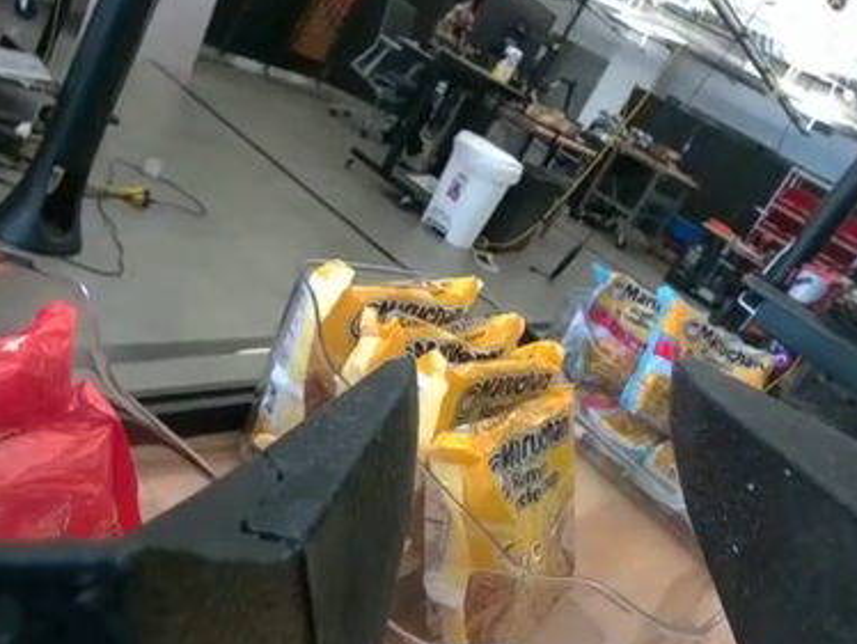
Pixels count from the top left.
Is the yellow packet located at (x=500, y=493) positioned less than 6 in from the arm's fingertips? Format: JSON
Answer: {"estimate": false}
